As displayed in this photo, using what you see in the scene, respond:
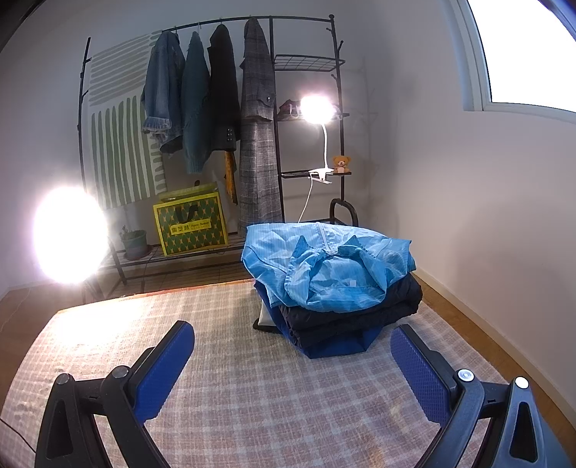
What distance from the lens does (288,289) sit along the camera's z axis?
0.389 m

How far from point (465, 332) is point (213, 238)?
1249 millimetres

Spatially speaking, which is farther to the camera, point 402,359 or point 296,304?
point 296,304

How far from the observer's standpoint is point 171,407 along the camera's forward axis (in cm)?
28.7

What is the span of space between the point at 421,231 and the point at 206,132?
3.851 ft

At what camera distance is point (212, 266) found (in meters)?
1.416

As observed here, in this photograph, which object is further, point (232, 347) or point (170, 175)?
point (170, 175)

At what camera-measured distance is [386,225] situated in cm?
153.1

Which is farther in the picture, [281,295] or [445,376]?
[281,295]

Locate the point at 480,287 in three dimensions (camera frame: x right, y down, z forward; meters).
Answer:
(0.850, 0.219, 0.777)

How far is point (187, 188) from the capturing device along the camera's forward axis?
1139mm

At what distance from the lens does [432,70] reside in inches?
32.16

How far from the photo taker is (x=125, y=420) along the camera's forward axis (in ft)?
0.122

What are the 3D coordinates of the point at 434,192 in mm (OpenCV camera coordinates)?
(743, -221, 1041)

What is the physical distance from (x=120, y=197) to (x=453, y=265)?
5.593 feet

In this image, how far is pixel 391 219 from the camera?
57.76 inches

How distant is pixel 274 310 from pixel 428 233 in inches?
41.70
